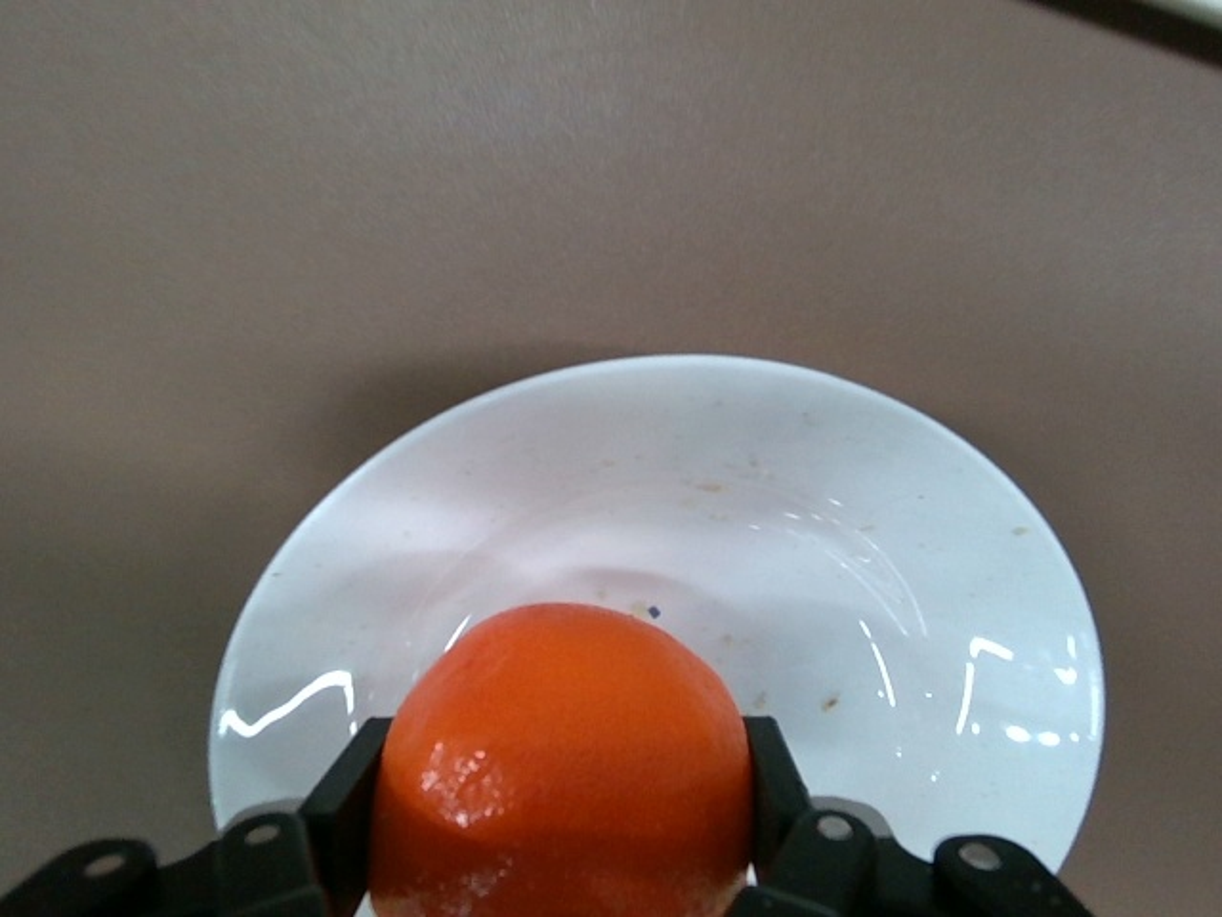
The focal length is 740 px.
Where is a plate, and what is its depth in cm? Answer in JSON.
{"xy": [881, 597], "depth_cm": 19.9}
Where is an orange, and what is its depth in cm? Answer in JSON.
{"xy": [566, 772], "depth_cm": 10.8}
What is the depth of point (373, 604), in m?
0.187
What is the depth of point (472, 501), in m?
0.181
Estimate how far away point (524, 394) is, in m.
0.156
